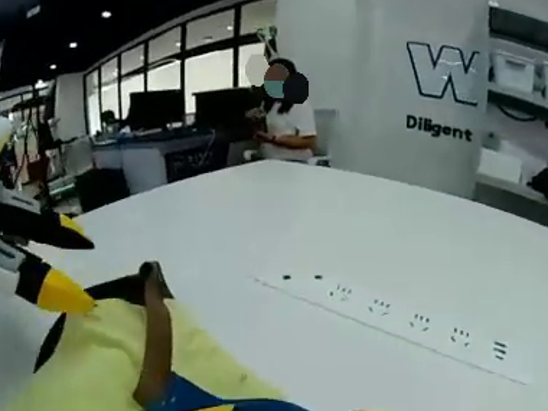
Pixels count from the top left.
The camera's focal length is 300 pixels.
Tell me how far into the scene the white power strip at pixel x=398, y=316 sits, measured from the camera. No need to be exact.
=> It's 10 inches away.
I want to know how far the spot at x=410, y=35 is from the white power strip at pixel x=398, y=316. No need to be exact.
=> Approximately 97 inches.
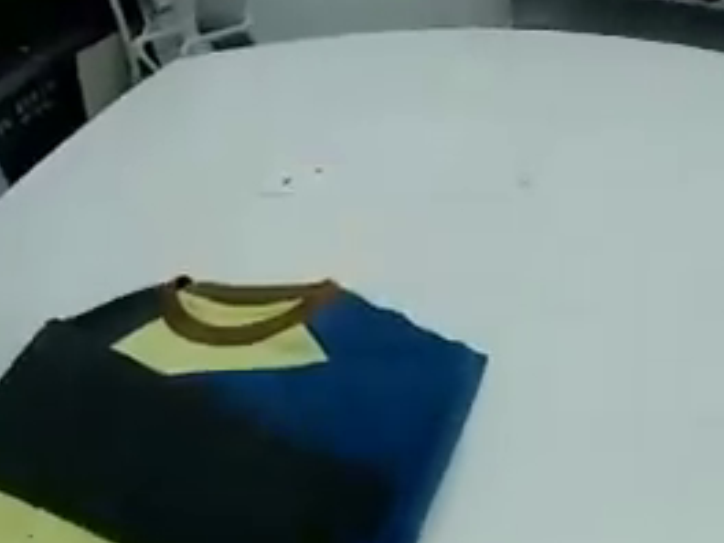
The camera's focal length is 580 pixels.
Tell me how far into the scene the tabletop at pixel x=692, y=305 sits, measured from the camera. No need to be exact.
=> It's 14 inches away.
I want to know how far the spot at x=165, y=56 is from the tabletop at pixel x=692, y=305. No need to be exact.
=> Approximately 99 inches.
